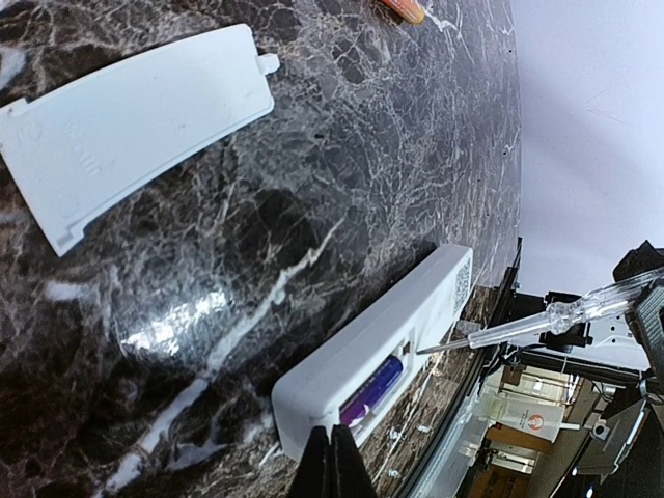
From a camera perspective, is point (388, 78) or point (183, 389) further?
point (388, 78)

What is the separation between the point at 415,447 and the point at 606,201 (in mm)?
585

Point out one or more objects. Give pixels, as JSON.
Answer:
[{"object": "clear-handled screwdriver", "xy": [540, 316]}]

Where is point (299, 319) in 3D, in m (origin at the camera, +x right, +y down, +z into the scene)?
(-0.007, 0.021, 0.109)

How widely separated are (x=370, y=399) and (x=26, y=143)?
0.383 feet

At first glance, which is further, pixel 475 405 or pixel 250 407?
pixel 475 405

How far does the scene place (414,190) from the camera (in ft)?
0.55

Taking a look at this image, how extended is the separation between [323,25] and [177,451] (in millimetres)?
130

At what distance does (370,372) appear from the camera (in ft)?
0.35

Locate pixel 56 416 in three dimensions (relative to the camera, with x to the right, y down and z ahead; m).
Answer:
(-0.052, 0.032, 0.051)

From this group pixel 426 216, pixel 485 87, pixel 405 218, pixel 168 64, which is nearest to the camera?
pixel 168 64

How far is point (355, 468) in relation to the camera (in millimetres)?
68

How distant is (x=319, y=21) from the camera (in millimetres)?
95

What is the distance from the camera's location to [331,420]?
0.09m

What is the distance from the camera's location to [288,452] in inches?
4.25

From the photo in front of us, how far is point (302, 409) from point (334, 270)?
0.157 feet

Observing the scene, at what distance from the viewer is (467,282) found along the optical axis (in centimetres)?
19.2

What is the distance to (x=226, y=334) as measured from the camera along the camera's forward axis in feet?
0.28
